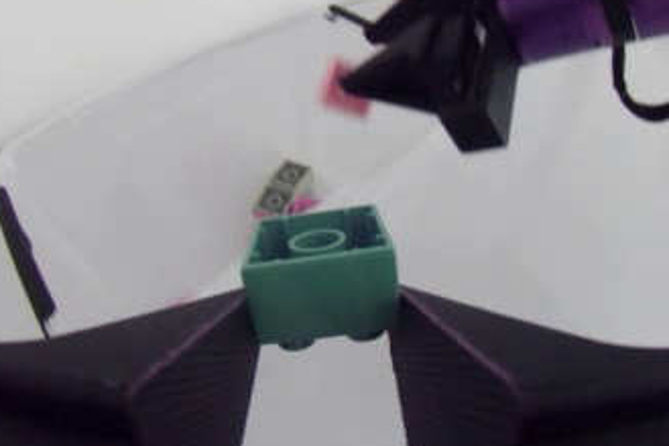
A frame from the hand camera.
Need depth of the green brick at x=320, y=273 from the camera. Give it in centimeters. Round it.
roughly 9 centimeters
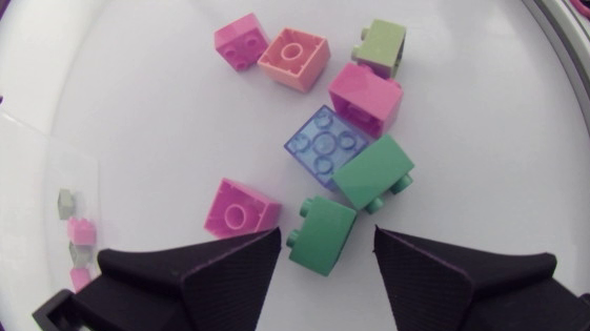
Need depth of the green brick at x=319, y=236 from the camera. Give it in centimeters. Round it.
roughly 10 centimeters
